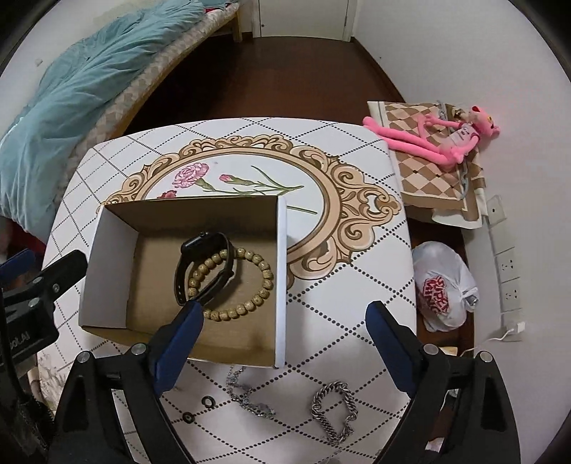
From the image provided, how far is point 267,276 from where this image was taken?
20.2 centimetres

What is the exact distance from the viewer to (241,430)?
0.155 metres

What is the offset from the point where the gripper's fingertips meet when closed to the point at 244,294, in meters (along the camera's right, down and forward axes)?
(-0.038, 0.012, 0.072)

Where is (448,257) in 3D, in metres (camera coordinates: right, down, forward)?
(0.509, 0.046, 0.540)

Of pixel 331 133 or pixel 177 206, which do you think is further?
pixel 331 133

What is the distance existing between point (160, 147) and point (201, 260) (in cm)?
20.7

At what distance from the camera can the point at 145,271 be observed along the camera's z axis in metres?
0.208

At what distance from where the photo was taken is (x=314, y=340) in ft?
0.621

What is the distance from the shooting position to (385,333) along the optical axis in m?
0.084

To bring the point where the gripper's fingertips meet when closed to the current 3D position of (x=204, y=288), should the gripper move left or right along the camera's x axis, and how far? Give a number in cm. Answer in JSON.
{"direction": "left", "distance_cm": 6.8}

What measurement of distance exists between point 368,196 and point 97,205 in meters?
0.383

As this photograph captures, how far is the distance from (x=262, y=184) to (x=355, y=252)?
12.8cm

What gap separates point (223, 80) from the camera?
105.9 cm

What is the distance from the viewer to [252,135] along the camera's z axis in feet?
0.904

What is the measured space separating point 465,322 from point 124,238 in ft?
3.006

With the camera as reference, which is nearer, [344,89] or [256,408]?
[256,408]

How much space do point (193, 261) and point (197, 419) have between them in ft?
0.550

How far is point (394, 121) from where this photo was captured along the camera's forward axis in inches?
23.72

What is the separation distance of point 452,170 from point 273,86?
100.9 centimetres

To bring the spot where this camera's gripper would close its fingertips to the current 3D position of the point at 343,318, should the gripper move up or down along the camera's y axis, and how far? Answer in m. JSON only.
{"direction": "down", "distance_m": 0.035}

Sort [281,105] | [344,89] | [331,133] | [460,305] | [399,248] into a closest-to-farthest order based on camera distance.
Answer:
[399,248] < [331,133] < [460,305] < [281,105] < [344,89]

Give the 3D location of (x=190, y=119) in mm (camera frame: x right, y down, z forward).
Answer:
(-471, -624, 918)

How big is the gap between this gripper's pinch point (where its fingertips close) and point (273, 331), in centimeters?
7.6

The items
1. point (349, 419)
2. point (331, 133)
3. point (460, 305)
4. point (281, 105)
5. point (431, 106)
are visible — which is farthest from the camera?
point (281, 105)

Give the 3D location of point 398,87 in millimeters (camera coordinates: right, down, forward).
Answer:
(677, -918, 932)

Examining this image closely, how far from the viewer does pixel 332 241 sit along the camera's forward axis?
0.731ft

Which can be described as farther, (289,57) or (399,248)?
(289,57)
